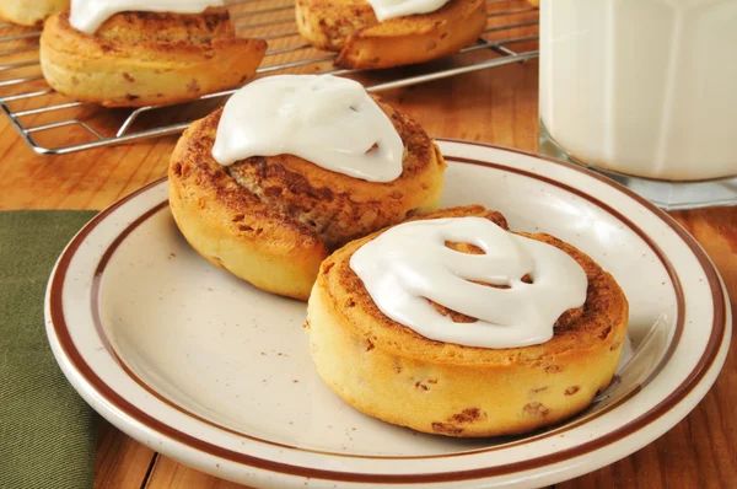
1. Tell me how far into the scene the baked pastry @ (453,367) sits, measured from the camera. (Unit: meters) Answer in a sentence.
The baked pastry @ (453,367) has a depth from the camera of 0.379 meters.
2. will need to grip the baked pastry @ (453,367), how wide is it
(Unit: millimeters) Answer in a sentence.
Side to side, the width of the baked pastry @ (453,367) is about 82 millimeters.
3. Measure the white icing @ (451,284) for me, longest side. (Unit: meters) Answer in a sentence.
The maximum extent of the white icing @ (451,284) is roughly 0.065 meters.
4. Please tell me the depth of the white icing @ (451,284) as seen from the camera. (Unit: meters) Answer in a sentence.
The white icing @ (451,284) appears at a camera distance of 0.392 meters.
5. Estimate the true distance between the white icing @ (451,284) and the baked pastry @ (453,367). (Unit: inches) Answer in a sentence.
distance from the white icing @ (451,284) to the baked pastry @ (453,367) is roughly 1.0 inches
